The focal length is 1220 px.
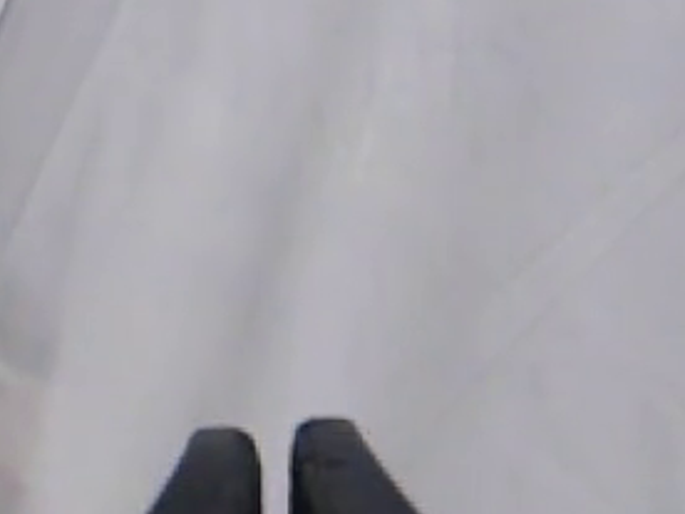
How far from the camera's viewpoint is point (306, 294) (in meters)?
0.87

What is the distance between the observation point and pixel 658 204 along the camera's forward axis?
0.81 meters

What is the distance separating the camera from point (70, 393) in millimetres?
915

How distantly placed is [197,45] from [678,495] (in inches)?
18.49

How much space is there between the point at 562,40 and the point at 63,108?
392mm

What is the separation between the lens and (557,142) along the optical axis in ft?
2.78

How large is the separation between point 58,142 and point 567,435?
45.1cm

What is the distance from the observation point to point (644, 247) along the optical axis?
2.668 feet

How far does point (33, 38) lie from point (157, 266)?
24.1 centimetres

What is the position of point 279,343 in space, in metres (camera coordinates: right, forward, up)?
(-0.045, 0.873, -0.062)

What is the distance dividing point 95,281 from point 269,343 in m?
0.15

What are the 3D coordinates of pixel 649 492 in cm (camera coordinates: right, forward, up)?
(18.8, 78.5, -14.5)

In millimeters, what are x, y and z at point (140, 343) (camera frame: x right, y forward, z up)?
(-151, 907, -65)

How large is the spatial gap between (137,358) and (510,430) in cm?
27.8

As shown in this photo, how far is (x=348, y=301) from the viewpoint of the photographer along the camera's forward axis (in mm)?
865

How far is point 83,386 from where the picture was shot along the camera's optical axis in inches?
35.95

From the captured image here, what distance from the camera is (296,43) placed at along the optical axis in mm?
921

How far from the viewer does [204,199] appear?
2.998 feet
